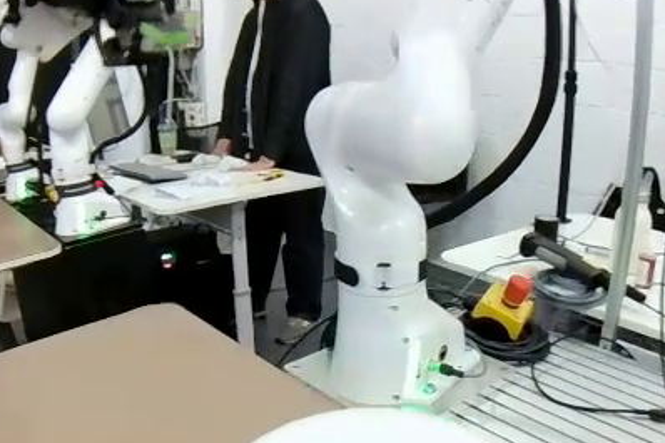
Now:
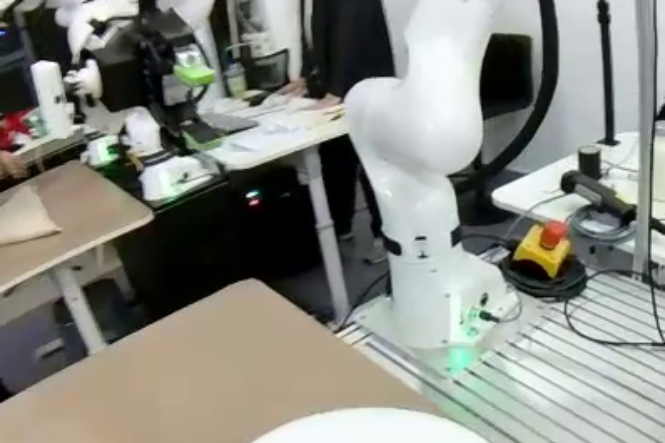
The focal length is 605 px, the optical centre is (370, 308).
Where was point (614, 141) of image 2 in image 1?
[565, 218]
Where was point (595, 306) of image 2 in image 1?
[564, 372]
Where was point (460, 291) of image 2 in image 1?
[420, 337]
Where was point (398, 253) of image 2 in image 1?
[353, 282]
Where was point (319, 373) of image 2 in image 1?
[254, 406]
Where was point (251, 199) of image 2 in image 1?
[165, 262]
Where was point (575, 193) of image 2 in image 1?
[535, 256]
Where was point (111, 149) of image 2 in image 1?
[29, 185]
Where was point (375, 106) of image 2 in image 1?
[348, 107]
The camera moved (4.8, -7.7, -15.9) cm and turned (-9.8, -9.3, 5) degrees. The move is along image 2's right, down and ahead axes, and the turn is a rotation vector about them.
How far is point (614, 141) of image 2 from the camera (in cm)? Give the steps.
Match in image 1: (565, 218)
Lens distortion: too large to triangulate
Estimated depth ≈ 146.1 cm
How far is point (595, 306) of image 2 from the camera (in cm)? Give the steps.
Match in image 1: (564, 372)
Lens distortion: too large to triangulate
Estimated depth ≈ 96.0 cm
